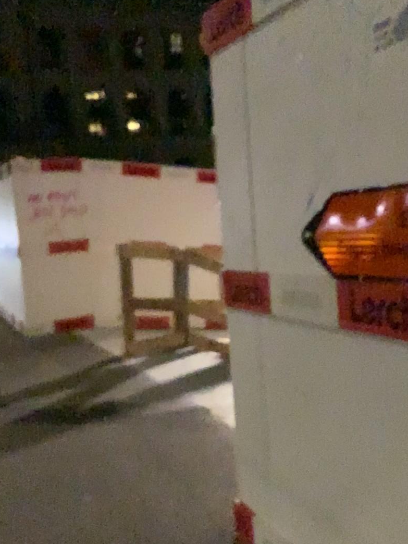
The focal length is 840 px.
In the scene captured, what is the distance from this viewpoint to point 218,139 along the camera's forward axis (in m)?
3.34

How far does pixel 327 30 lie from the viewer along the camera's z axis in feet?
7.79

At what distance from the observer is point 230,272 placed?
3356 millimetres

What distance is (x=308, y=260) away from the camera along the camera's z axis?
266 cm

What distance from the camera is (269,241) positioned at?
291 cm

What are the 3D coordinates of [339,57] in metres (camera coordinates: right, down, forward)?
(0.37, -0.59, 2.32)

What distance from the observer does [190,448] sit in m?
4.72

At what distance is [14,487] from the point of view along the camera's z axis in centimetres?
434

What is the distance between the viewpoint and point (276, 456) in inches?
119

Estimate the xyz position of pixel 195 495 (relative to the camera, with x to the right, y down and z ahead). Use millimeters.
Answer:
(-44, 1064, 3985)

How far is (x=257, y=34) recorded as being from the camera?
2870mm

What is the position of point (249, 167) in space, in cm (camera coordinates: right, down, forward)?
(17, -38, 309)
